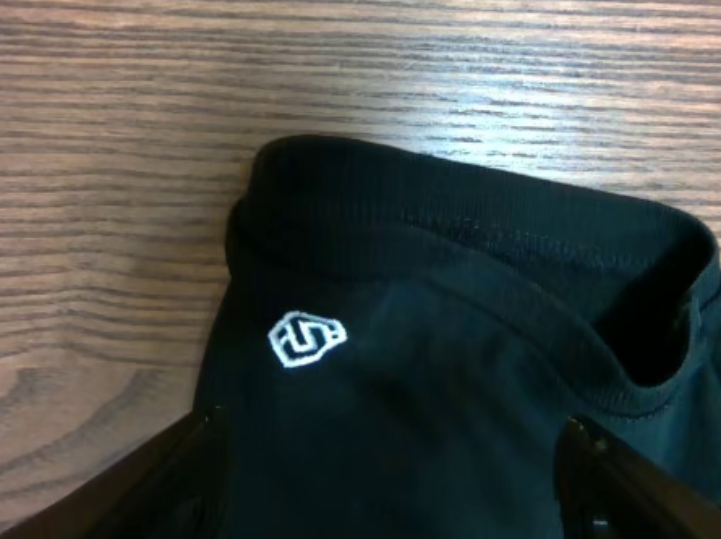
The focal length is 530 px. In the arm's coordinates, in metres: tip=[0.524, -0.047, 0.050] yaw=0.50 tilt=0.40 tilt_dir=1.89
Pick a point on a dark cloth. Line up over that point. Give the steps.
Dark cloth: pixel (522, 293)
Spot straight below the gripper: (380, 361)
Gap right in the picture: about 0.038 m
Gap up in the picture: about 0.019 m
Picture right, in the arm's axes = (cos(yaw), sin(yaw)) = (cos(0.50), sin(0.50)) = (0.878, 0.479)
Picture up, in the arm's axes = (-sin(yaw), cos(yaw)) = (-0.479, 0.878)
Move = gap right * picture right + gap up * picture up = 0.038 * (0.878, 0.479) + 0.019 * (-0.479, 0.878) = (0.024, 0.035) m
New position = tip + move = (0.524, -0.047) + (0.024, 0.035) = (0.548, -0.012) m
Length of the move = sqrt(0.024^2 + 0.035^2) = 0.042 m
Lined up to begin with (within 0.02 m)? 0.042 >= 0.02, so no
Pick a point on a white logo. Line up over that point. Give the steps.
White logo: pixel (307, 335)
Spot straight below the gripper: (380, 361)
Gap right in the picture: about -0.020 m
Gap up in the picture: about 0.007 m
Picture right, in the arm's axes = (cos(yaw), sin(yaw)) = (cos(0.50), sin(0.50)) = (0.878, 0.479)
Picture up, in the arm's axes = (-sin(yaw), cos(yaw)) = (-0.479, 0.878)
Move = gap right * picture right + gap up * picture up = -0.020 * (0.878, 0.479) + 0.007 * (-0.479, 0.878) = (-0.021, -0.003) m
New position = tip + move = (0.524, -0.047) + (-0.021, -0.003) = (0.503, -0.050) m
Length of the move = sqrt((-0.021)^2 + (-0.003)^2) = 0.021 m
Lined up to begin with (within 0.02 m)? 0.021 >= 0.02, so no
